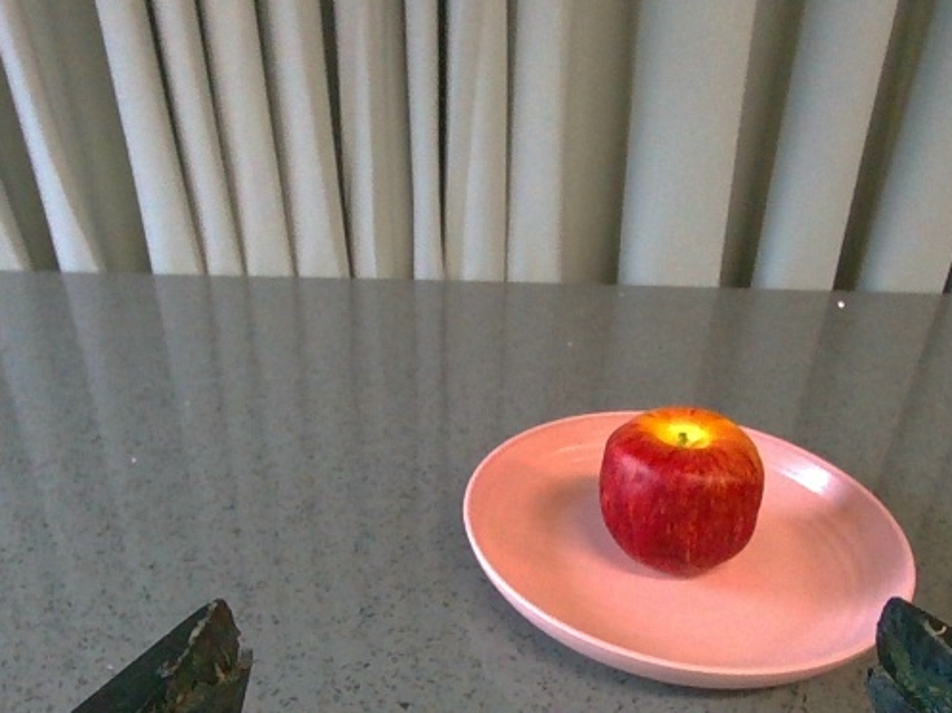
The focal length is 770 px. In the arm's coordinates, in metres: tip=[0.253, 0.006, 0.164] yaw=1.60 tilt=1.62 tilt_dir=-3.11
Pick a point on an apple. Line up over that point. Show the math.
Apple: at (680, 485)
Spot straight below the gripper: below the image
Gap right in the image ≈ 0.079 m
Gap up in the image ≈ 0.188 m
Image right, in the arm's axes = (cos(yaw), sin(yaw)) = (cos(1.60), sin(1.60)) = (-0.029, 1.000)
Image up, in the arm's axes = (-sin(yaw), cos(yaw)) = (-1.000, -0.029)
Move = gap right * image right + gap up * image up = 0.079 * (-0.029, 1.000) + 0.188 * (-1.000, -0.029) = (-0.190, 0.074) m
New position = tip + move = (0.253, 0.006) + (-0.190, 0.074) = (0.063, 0.080) m
Distance to move = sqrt((-0.190)^2 + 0.074^2) = 0.204 m
Lined up before moving (within 0.02 m)? 0.204 >= 0.02, so no
